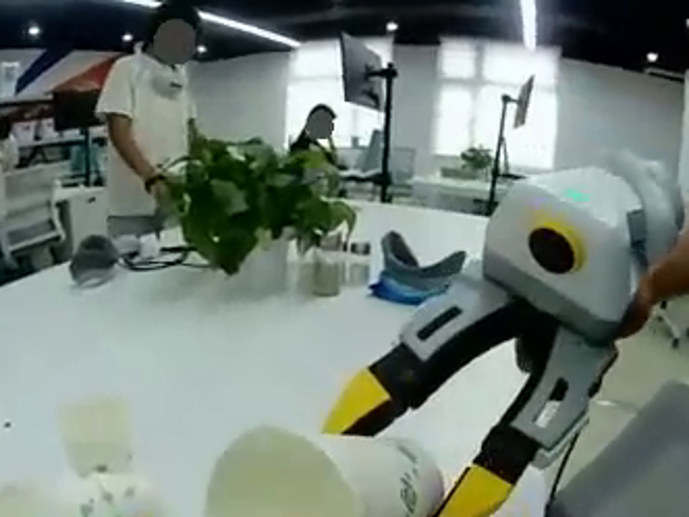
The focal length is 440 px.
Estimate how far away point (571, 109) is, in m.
4.760
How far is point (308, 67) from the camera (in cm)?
547.2
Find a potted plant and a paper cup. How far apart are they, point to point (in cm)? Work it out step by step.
Potted plant: at (254, 198), depth: about 75.6 cm
Paper cup: at (96, 426), depth: about 32.6 cm
Gap across the image: about 31.2 cm
Depth gap = 75.6 - 32.6 = 43.0 cm
Total distance = sqrt(gap across the image^2 + depth gap^2) = sqrt(31.2^2 + 43.0^2) = 53.1 cm
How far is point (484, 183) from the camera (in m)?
3.803
